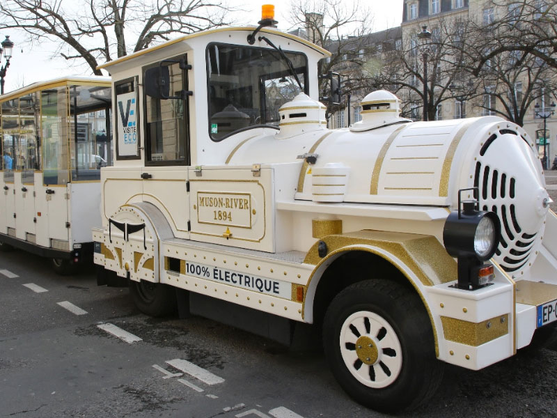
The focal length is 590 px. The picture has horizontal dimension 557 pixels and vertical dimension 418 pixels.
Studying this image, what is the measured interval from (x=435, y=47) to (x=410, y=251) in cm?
2361

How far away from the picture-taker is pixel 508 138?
13.6ft

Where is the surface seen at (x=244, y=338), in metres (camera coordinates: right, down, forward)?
(-0.32, 1.21, 5.50)

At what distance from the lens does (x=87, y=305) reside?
6.87 m

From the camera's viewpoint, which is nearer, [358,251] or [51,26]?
[358,251]

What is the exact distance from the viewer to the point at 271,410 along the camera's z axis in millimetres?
3863

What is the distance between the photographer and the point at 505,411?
12.8ft

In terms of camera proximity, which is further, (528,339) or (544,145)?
(544,145)

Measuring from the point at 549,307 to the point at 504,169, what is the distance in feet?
3.01

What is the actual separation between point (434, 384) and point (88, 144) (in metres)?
6.40

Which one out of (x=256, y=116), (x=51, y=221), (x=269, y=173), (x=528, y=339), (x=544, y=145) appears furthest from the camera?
(x=544, y=145)

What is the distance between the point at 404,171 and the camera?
13.2 ft

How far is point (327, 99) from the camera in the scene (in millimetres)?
6831

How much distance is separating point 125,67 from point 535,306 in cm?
448

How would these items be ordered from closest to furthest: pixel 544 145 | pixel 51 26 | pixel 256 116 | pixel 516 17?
1. pixel 256 116
2. pixel 516 17
3. pixel 51 26
4. pixel 544 145

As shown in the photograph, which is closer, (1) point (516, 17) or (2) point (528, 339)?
(2) point (528, 339)

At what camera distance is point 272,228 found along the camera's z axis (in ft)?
14.9

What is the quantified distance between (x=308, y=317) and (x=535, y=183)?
1.78 m

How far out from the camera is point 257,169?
4.59 m

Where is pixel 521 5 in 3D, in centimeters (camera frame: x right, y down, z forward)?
(558, -470, 1418)

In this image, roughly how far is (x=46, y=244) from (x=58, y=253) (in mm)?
366

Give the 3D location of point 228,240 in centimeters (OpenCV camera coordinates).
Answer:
(-43, 27, 497)

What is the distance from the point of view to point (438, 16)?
170 feet
